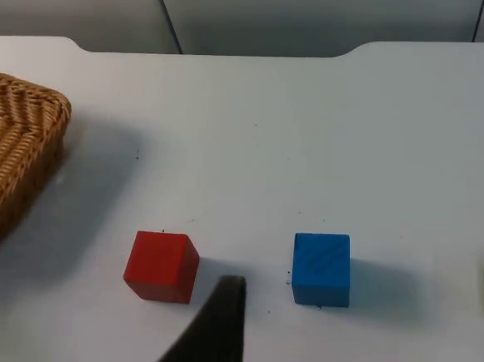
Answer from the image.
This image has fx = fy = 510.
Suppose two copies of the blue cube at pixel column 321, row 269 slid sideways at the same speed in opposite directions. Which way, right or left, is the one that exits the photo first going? right
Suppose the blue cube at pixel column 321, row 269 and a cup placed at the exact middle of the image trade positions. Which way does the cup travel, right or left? right
